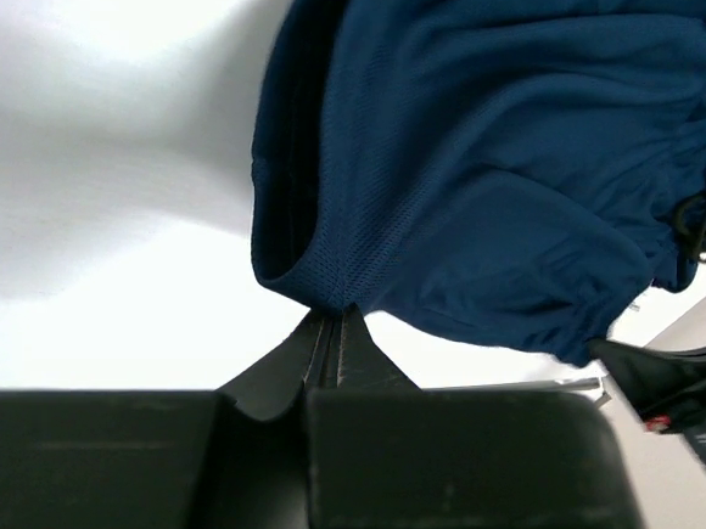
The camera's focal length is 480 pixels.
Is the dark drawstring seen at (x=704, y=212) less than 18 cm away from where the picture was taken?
Nope

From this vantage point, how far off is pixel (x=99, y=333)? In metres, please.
About 0.24 m from the camera.

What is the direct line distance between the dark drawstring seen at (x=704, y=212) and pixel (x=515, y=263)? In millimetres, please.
Somewhere around 216 mm.

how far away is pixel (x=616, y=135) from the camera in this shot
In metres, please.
The camera is 0.32 m from pixel (x=616, y=135).

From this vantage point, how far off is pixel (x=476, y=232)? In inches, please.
12 in from the camera.

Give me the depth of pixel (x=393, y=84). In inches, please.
8 in from the camera.

